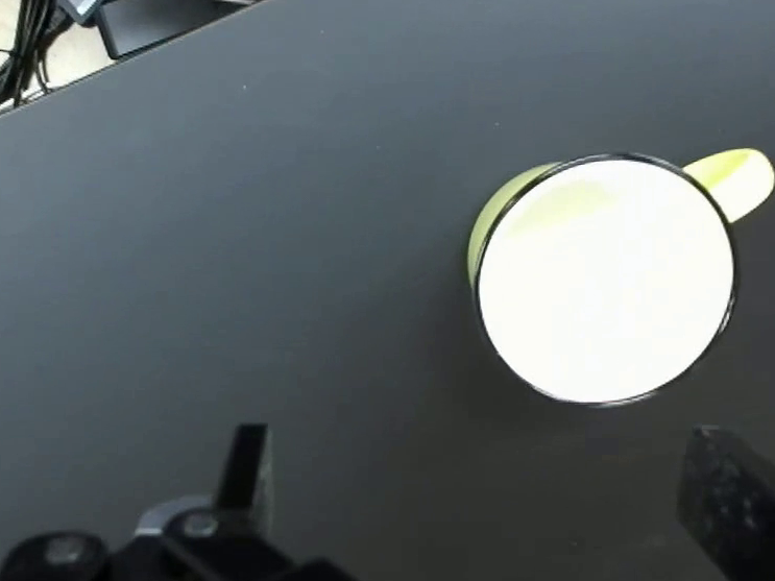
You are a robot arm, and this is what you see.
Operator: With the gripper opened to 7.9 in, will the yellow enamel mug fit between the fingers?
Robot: yes
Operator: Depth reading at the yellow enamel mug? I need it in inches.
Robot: 11.3 in
